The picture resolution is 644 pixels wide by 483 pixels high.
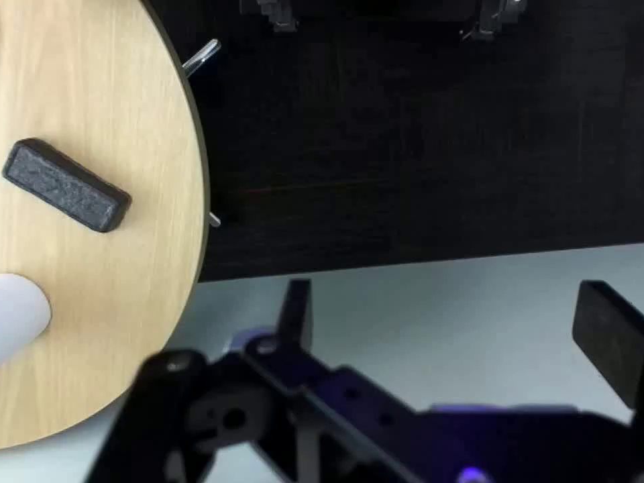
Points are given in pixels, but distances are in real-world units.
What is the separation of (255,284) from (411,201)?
495mm

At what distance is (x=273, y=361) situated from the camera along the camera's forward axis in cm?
11.0

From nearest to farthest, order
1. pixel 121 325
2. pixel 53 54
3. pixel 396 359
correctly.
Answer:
pixel 53 54 < pixel 121 325 < pixel 396 359

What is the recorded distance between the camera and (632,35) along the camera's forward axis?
1251mm

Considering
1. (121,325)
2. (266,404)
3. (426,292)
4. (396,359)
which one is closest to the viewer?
(266,404)

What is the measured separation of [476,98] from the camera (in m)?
1.307

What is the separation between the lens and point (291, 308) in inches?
5.36

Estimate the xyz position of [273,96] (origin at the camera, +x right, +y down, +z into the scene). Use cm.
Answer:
(-12.8, -38.6, 132.4)

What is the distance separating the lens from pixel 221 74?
1.314 m

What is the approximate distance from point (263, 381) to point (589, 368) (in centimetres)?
82.9

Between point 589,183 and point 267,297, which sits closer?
point 267,297

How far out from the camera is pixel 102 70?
550mm

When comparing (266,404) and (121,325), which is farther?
(121,325)

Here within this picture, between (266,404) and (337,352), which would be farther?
(337,352)

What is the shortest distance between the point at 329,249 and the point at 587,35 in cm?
89.5

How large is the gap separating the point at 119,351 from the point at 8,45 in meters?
0.377

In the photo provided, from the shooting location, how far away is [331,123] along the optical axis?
1337mm

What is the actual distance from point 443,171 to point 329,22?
1.633ft

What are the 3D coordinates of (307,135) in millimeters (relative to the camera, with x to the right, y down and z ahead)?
(-38, -291, 1349)

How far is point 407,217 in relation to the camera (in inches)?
55.20

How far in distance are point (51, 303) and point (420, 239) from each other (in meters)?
1.003

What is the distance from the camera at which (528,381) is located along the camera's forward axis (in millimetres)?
765

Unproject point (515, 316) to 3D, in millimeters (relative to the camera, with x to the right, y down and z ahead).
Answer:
(402, 157, 999)
